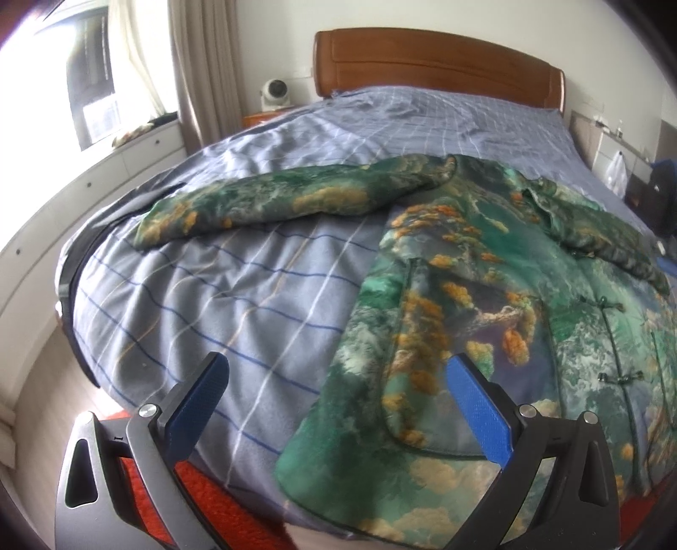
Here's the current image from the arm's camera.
Point (232,284) appears at a camera distance of 27.6 centimeters.
In camera coordinates, point (500,160) has a depth of 59.6 centimeters.
Comparing point (113,263) with point (363,81), the nearer to the camera is point (113,263).
Point (369,298) lies at roughly 20.7 centimeters from the camera.
Of point (242,144) and point (173,302), the one farther from the camera is point (242,144).
A string stretched from point (363,81) to point (500,160) would measure 148.8 centimeters.
